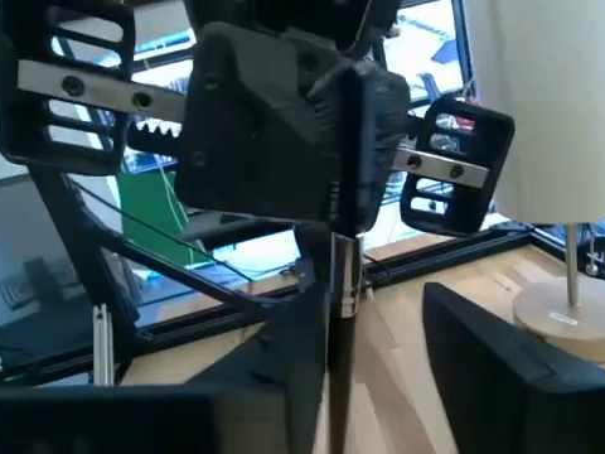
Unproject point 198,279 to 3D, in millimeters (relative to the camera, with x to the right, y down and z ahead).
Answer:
(-168, 86, 689)

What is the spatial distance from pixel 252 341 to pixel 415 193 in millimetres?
125

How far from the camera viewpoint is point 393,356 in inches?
20.76

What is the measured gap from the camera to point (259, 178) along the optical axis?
0.124 metres

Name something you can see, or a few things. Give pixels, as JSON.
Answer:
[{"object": "held brush", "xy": [338, 296]}]

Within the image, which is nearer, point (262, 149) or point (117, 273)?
point (262, 149)

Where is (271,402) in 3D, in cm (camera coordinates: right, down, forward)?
(-0.4, 2.2, 5.2)

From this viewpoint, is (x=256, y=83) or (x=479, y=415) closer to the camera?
(x=479, y=415)

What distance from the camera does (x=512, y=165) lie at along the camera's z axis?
0.389 meters

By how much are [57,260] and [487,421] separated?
2.208 metres

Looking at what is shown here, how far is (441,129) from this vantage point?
6.67 inches

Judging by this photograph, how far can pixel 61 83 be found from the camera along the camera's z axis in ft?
0.439

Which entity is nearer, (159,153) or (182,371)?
(159,153)

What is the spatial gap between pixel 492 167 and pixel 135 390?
0.558ft

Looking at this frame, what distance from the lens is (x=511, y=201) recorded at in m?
0.406

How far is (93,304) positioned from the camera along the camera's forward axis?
680 millimetres

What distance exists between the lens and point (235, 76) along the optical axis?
0.403 feet

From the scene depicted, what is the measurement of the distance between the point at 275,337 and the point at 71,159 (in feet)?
0.382
